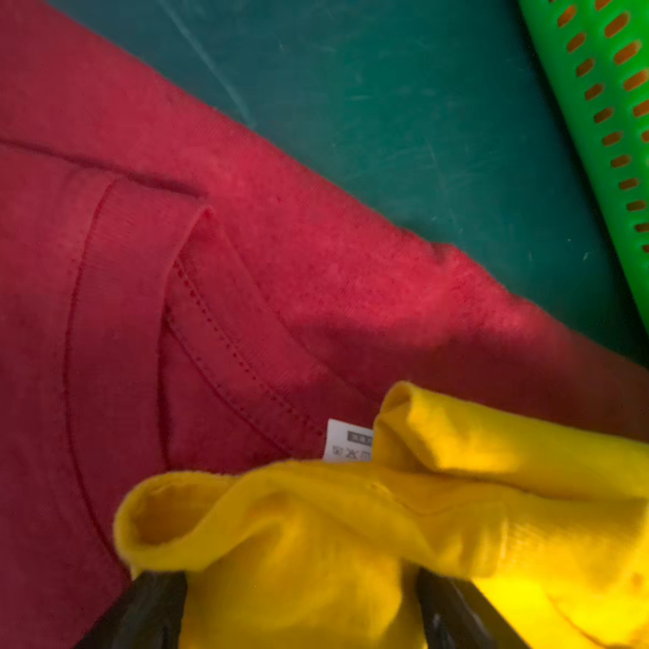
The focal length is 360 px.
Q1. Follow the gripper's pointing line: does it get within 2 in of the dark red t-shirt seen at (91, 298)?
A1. No.

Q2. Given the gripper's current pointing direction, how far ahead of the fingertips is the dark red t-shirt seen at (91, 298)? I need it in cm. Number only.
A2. 2

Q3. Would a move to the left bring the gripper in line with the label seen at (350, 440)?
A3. No.

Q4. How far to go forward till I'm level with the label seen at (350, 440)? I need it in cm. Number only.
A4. 2

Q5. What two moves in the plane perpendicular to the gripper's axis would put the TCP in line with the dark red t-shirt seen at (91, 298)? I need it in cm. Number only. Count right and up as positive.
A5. -5, 5

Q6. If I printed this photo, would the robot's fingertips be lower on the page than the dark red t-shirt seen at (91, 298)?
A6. Yes.

